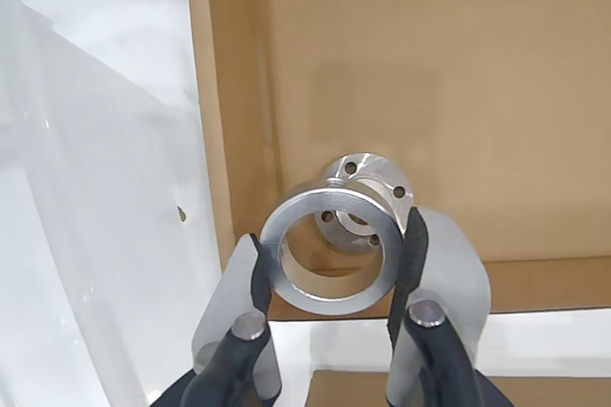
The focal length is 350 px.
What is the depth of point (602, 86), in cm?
19.1
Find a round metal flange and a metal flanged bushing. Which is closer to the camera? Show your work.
Round metal flange: pixel (345, 230), depth ≈ 19.9 cm
Metal flanged bushing: pixel (323, 295), depth ≈ 12.3 cm
Compare the depths: 12.3 < 19.9
Closer: metal flanged bushing
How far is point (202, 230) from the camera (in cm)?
21.6
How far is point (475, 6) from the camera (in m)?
0.189
